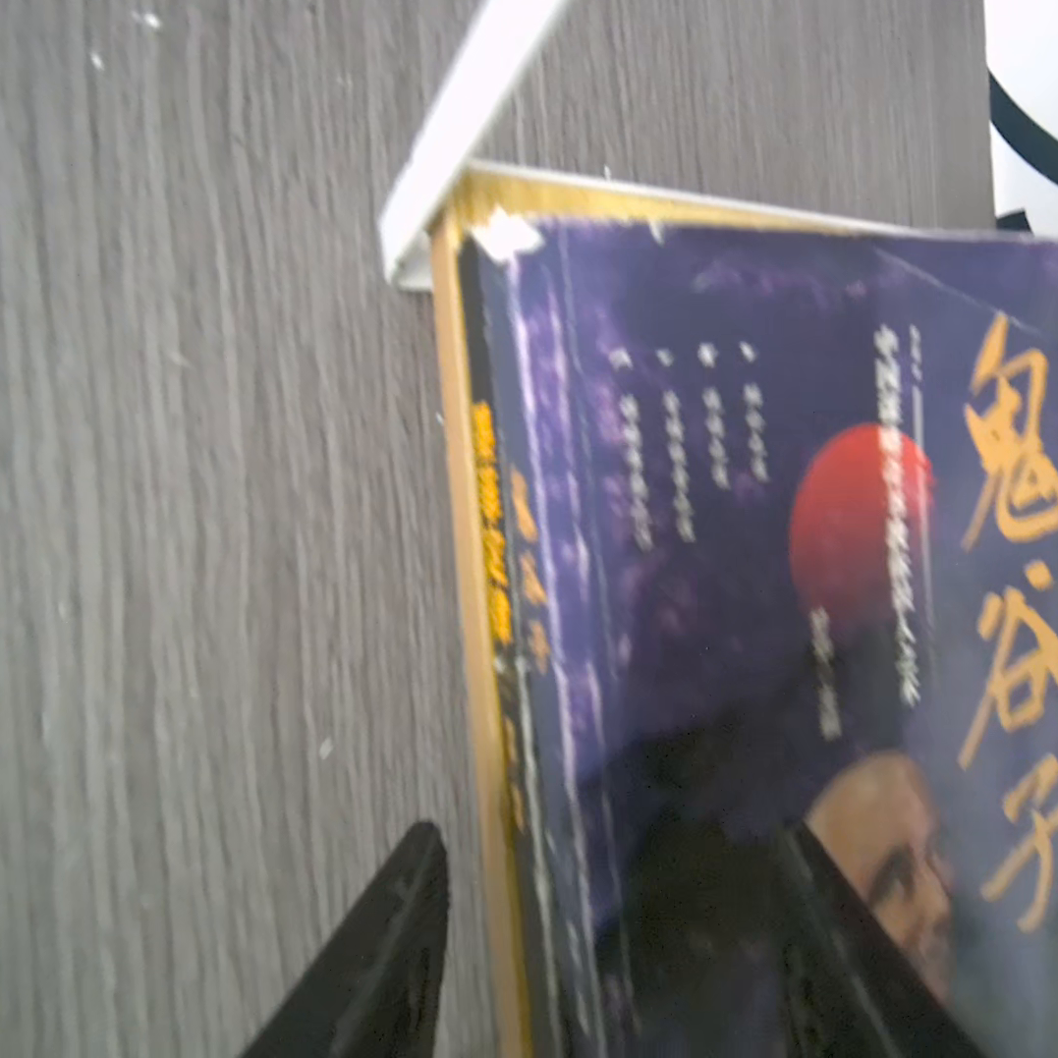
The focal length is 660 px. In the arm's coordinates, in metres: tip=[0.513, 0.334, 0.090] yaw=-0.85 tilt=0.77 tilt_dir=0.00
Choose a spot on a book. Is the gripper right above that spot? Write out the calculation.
Book: at (786, 425)
Spot straight below the gripper: (598, 846)
Gap right in the image: about 0.033 m
Gap up in the image: about 0.060 m
Image right, in the arm's axes = (cos(yaw), sin(yaw)) = (cos(-0.85), sin(-0.85)) = (0.660, -0.751)
Image up, in the arm's axes = (-sin(yaw), cos(yaw)) = (0.751, 0.660)
Move = gap right * image right + gap up * image up = 0.033 * (0.660, -0.751) + 0.060 * (0.751, 0.660) = (0.067, 0.015) m
New position = tip + move = (0.513, 0.334) + (0.067, 0.015) = (0.580, 0.349) m
Length of the move = sqrt(0.067^2 + 0.015^2) = 0.069 m
Lined up (within 0.02 m)? 0.069 >= 0.02, so no
